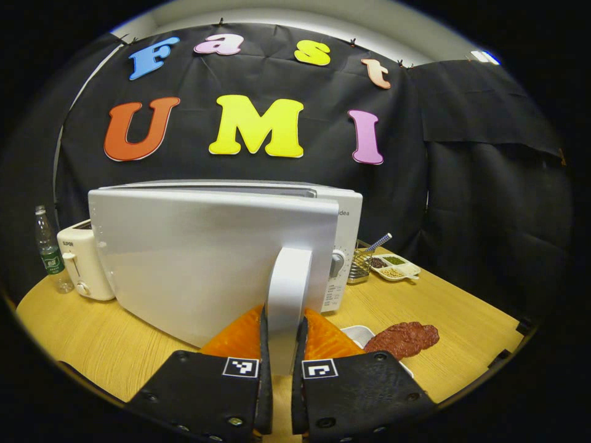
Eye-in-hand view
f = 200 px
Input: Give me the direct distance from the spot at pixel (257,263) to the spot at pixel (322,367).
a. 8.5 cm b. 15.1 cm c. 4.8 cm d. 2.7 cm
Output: a
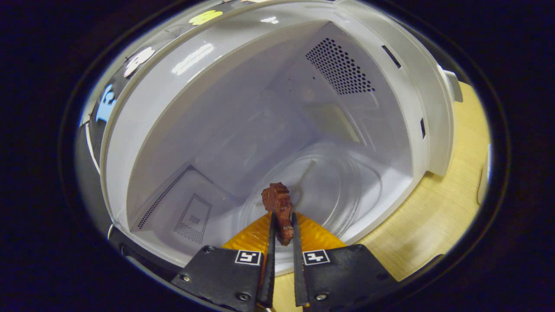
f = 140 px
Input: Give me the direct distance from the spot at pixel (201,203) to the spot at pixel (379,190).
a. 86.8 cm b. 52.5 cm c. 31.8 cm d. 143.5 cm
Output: c
